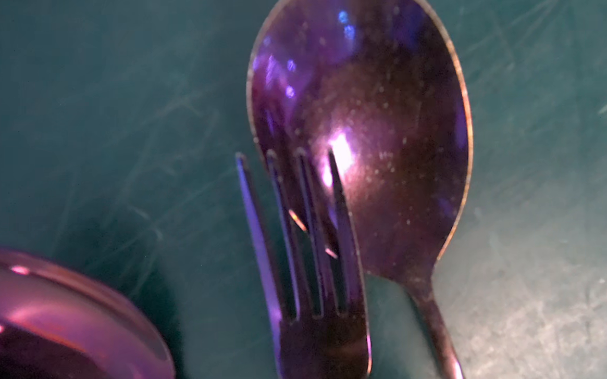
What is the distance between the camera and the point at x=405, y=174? roughly 76 millimetres
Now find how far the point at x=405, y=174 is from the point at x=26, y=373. roughly 91 millimetres
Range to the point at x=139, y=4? roughly 79 millimetres
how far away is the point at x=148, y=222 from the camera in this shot roughly 88 millimetres
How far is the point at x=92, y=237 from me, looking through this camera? roughly 91 millimetres
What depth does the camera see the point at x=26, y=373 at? roughly 83 millimetres
